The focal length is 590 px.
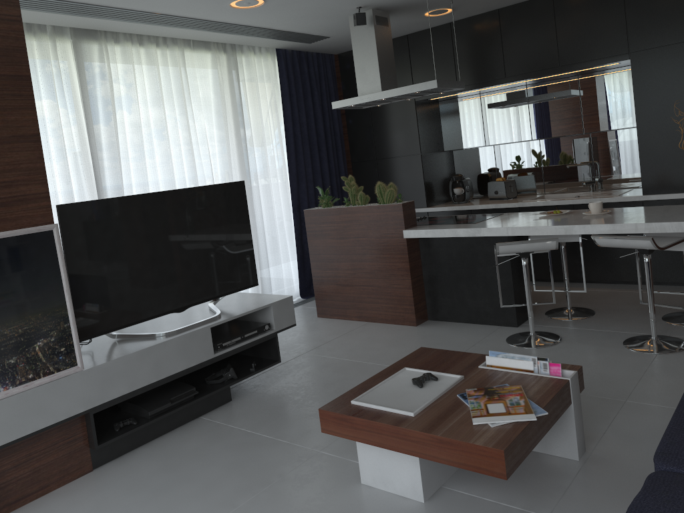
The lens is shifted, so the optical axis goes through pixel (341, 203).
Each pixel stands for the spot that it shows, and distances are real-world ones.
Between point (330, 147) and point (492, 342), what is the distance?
317 cm

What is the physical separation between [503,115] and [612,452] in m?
4.08

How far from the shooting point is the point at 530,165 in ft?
20.0

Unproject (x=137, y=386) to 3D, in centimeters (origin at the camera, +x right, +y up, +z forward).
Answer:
(-104, -92, 298)

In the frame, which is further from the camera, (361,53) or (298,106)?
(298,106)

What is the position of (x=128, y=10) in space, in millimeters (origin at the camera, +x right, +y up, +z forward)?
(-1467, 1330, 4055)

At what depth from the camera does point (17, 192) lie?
2645mm

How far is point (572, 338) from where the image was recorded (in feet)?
12.7

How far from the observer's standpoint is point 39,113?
13.8ft

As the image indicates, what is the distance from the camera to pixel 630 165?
5.49 m

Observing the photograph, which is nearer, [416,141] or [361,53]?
[361,53]

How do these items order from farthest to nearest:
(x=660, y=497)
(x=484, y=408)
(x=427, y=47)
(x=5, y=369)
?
(x=427, y=47) → (x=5, y=369) → (x=484, y=408) → (x=660, y=497)

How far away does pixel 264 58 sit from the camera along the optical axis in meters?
5.91

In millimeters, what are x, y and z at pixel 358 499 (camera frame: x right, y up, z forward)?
(64, -1164, 2319)

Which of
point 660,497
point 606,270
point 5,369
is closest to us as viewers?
point 660,497

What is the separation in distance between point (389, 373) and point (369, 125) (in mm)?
4125

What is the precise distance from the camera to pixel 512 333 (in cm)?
411

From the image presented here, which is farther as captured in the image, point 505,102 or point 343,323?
point 505,102

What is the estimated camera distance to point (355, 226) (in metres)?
4.83

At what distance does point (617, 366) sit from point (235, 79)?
3.99 meters

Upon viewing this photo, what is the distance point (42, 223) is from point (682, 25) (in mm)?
4603

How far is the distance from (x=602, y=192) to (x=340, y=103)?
2.57m

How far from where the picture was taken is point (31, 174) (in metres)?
2.69
